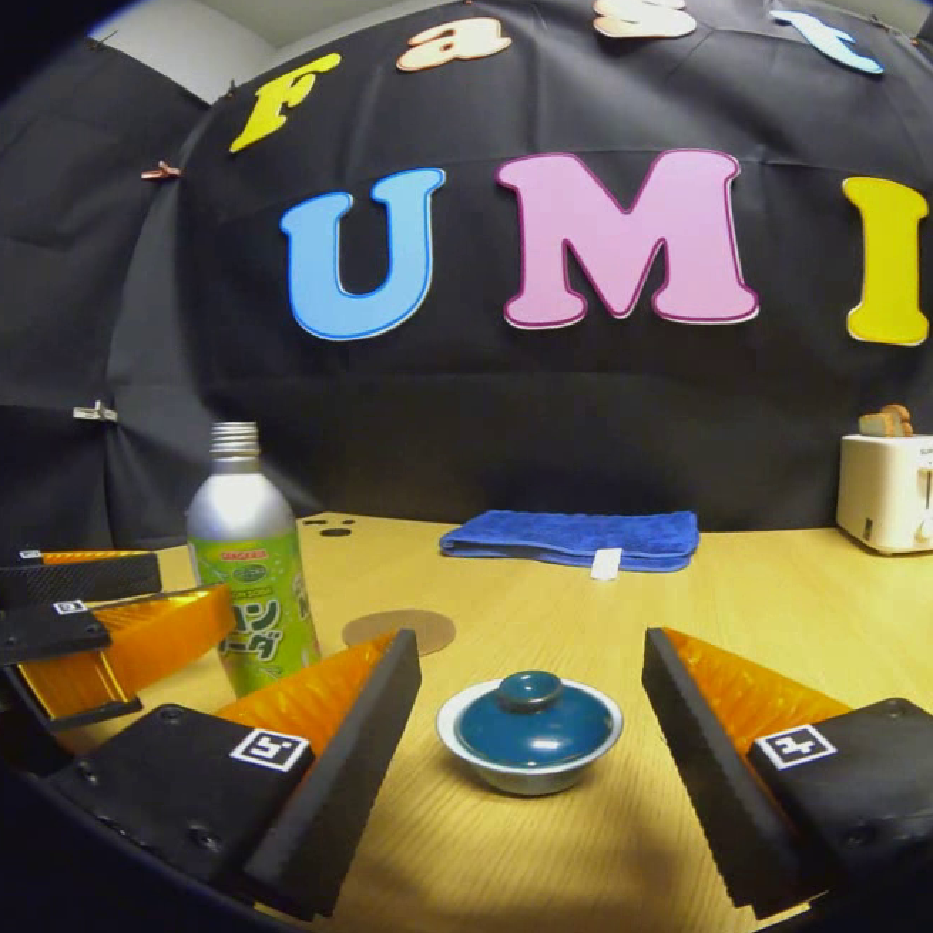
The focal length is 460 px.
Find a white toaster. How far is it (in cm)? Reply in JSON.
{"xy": [899, 469], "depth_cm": 43.6}
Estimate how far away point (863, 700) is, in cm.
19.0
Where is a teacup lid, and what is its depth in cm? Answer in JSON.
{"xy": [537, 722], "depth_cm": 15.0}
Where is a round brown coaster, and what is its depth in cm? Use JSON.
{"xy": [430, 623], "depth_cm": 39.1}
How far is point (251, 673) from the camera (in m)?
0.180
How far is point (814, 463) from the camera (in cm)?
64.2
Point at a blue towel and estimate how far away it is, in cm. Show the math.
Position in the image: (506, 533)
Edge pixels: (442, 539), (697, 541)
Apparent size = sqrt((697 - 442)**2 + (541 - 539)**2) = 255 px
Physical size ~ 36.8 cm
Distance from the camera = focal length * physical size / apparent size = 460 * 36.8 / 255 = 66.4 cm
